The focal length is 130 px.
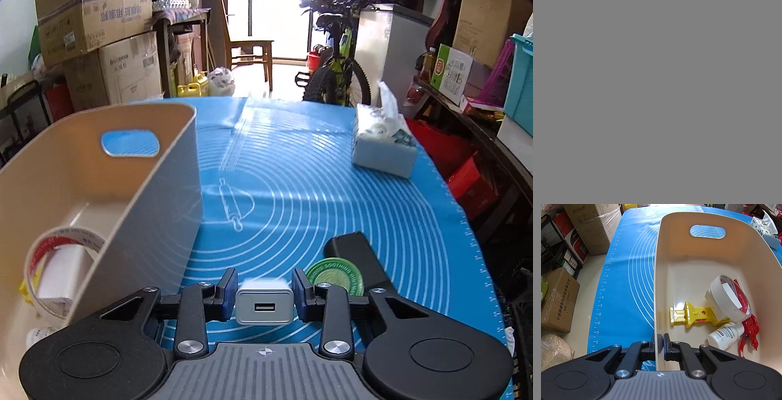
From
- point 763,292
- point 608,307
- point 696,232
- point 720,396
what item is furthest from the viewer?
point 696,232

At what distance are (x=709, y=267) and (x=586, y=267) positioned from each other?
1019 millimetres

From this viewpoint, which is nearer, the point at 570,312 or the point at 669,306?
the point at 669,306

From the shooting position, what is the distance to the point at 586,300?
780mm

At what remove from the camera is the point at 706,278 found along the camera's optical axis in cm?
26.4

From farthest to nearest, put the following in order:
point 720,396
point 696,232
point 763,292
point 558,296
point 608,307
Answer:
1. point 558,296
2. point 696,232
3. point 608,307
4. point 763,292
5. point 720,396

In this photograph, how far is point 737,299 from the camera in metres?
0.180

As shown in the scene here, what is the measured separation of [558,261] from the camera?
64.2cm

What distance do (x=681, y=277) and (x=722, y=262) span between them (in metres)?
0.118

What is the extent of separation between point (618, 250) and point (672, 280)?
0.184 meters

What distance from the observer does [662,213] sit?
0.407 meters

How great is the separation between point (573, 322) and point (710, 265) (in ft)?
2.831

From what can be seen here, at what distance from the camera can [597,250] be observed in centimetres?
93.0

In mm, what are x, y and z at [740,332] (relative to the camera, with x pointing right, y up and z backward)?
(134, -49, -181)

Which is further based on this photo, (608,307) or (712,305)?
(608,307)

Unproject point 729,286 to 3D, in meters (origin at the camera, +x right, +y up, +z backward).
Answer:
(0.114, 0.027, -0.194)

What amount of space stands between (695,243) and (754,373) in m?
0.272

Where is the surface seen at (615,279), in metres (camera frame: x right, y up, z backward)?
(-0.106, 0.053, -0.279)

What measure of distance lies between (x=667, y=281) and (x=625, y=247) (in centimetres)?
17.9

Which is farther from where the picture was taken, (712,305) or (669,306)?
(669,306)

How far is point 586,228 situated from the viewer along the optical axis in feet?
2.327

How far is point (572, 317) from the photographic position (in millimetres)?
727

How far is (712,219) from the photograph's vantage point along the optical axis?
0.203 meters
